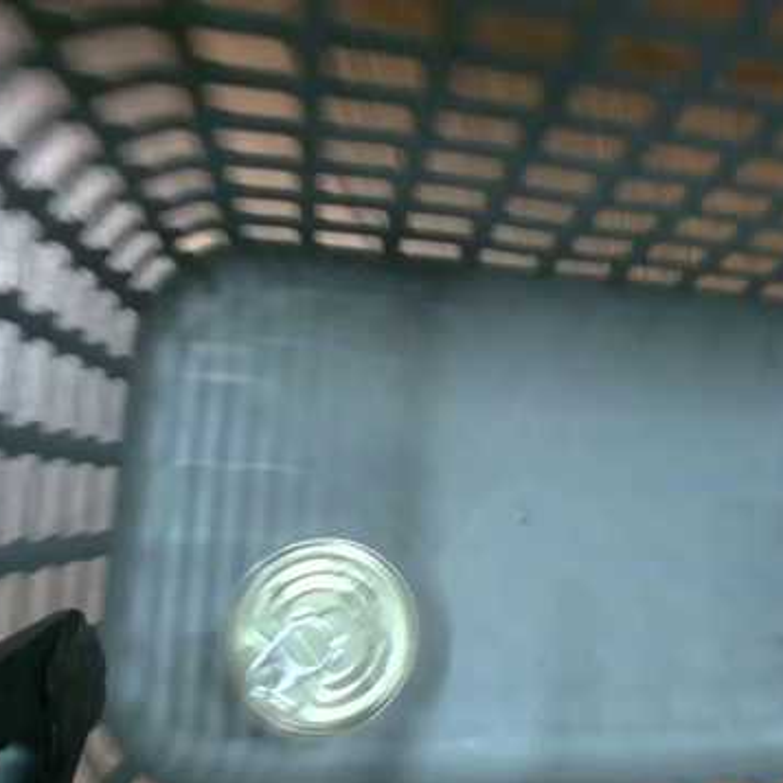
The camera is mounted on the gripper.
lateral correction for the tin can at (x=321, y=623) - Left
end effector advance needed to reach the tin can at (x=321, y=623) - 0.169 m
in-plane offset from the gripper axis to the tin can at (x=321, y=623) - Left 0.061 m, then down 0.159 m
